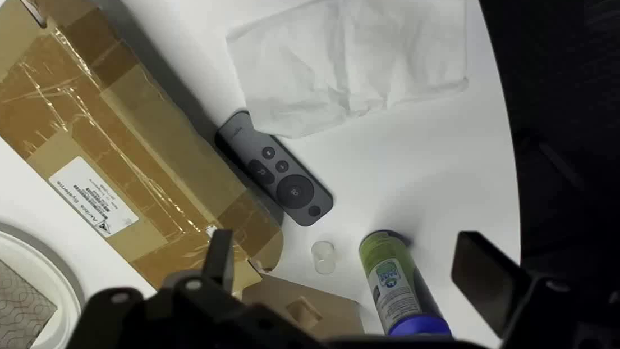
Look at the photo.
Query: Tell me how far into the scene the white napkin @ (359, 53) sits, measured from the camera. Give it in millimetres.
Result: Maybe 366 mm.
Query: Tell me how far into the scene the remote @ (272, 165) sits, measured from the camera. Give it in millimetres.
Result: Maybe 413 mm.
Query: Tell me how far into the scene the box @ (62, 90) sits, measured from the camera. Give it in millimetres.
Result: Maybe 324 mm.
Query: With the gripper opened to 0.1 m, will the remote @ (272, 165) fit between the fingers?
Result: yes
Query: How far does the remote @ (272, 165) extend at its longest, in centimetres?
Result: I make the remote @ (272, 165) about 13.9 cm.
